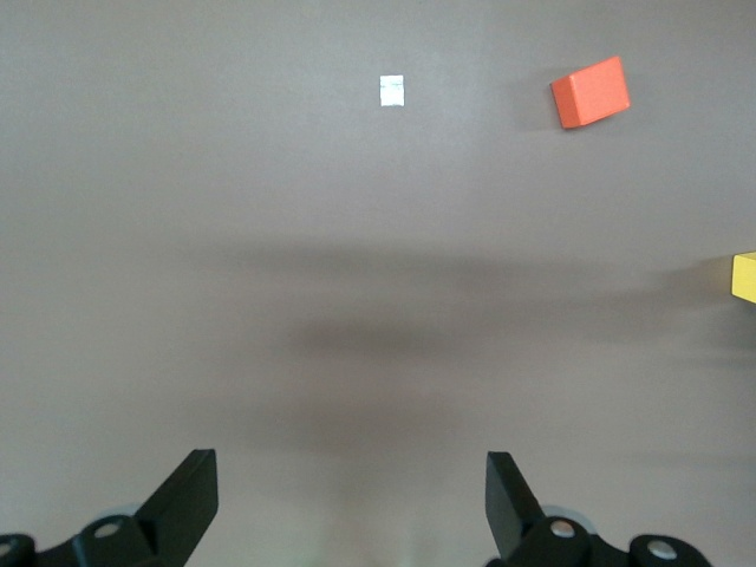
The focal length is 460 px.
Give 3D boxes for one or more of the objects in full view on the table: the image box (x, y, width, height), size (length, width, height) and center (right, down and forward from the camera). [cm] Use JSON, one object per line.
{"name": "orange block", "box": [552, 56, 79, 73], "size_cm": [6.1, 5.0, 4.1], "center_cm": [21.0, -18.9, 45.8]}

